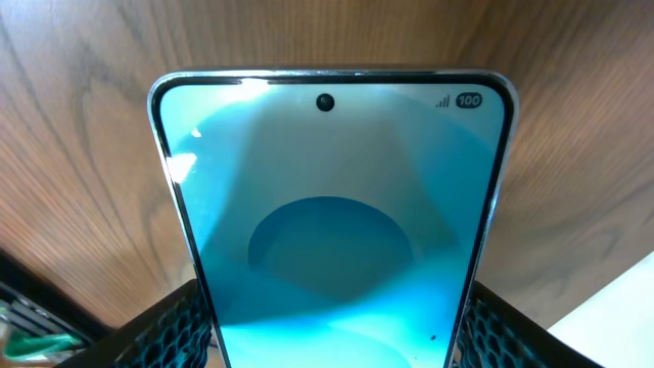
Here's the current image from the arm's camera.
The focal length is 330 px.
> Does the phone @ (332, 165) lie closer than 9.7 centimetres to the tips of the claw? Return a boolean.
True
